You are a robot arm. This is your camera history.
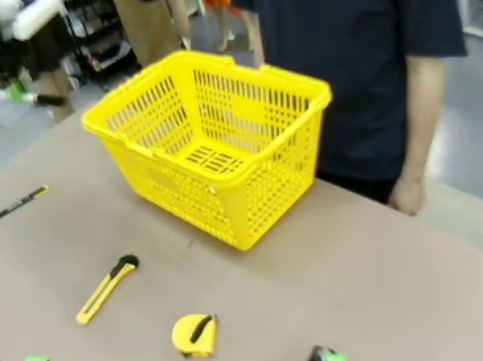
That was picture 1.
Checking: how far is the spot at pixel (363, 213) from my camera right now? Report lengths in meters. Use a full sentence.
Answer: In camera coordinates, the spot at pixel (363, 213) has a depth of 0.77 m.
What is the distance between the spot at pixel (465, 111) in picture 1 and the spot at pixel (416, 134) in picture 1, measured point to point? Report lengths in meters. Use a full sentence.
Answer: The straight-line distance between the spot at pixel (465, 111) in picture 1 and the spot at pixel (416, 134) in picture 1 is 1.74 m.
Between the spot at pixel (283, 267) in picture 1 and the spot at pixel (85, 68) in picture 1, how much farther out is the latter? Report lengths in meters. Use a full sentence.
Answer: The range offset of the spot at pixel (85, 68) in picture 1 beyond the spot at pixel (283, 267) in picture 1 is 2.48 m.
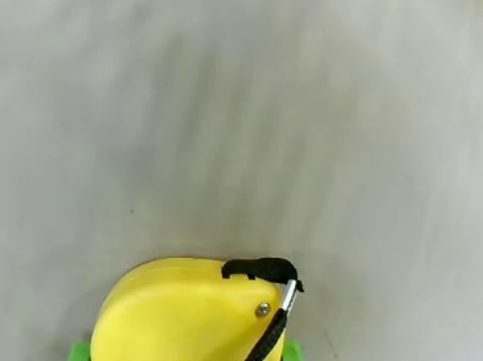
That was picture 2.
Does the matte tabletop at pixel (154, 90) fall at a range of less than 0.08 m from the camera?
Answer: no
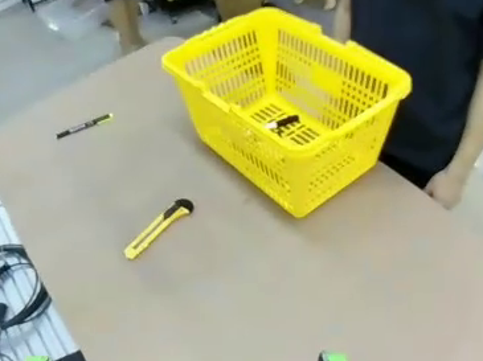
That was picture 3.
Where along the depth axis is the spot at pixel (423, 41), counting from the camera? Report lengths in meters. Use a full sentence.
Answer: The spot at pixel (423, 41) sits 0.81 m from the camera.
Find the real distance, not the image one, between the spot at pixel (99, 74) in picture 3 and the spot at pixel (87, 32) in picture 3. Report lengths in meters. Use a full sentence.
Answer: In the real scene, the spot at pixel (99, 74) in picture 3 and the spot at pixel (87, 32) in picture 3 are separated by 2.33 m, point to point.
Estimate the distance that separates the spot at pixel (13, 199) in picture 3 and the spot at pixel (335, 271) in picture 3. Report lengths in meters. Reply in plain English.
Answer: Straight-line distance, the spot at pixel (13, 199) in picture 3 to the spot at pixel (335, 271) in picture 3: 0.62 m.
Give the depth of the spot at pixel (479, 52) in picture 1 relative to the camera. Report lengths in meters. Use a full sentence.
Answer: Relative to the camera, the spot at pixel (479, 52) in picture 1 sits at a depth of 2.84 m.
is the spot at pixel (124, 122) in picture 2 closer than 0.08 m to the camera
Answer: no
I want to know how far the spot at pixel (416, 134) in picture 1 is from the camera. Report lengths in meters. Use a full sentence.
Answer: The spot at pixel (416, 134) in picture 1 has a depth from the camera of 0.91 m.
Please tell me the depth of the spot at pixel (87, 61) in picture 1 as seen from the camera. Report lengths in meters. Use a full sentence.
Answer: In camera coordinates, the spot at pixel (87, 61) in picture 1 has a depth of 3.16 m.
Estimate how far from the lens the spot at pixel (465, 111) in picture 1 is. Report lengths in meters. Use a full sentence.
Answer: Looking through the camera, the spot at pixel (465, 111) in picture 1 is about 2.39 m away.
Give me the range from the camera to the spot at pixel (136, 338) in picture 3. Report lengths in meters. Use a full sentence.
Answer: The distance from the camera to the spot at pixel (136, 338) in picture 3 is 0.65 m.
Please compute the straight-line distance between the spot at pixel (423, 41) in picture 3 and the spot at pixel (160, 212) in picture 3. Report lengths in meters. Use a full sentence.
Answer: The distance separating the spot at pixel (423, 41) in picture 3 and the spot at pixel (160, 212) in picture 3 is roughly 0.56 m.
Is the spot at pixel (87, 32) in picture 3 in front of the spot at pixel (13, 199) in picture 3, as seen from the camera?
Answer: no
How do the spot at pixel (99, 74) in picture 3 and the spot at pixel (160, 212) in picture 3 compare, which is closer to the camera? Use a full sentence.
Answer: Checking the spot at pixel (99, 74) in picture 3 against the spot at pixel (160, 212) in picture 3, the one with less depth is the spot at pixel (160, 212) in picture 3.
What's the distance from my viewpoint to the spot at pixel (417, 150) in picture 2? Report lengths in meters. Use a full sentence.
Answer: The distance between the lens and the spot at pixel (417, 150) in picture 2 is 0.14 m.
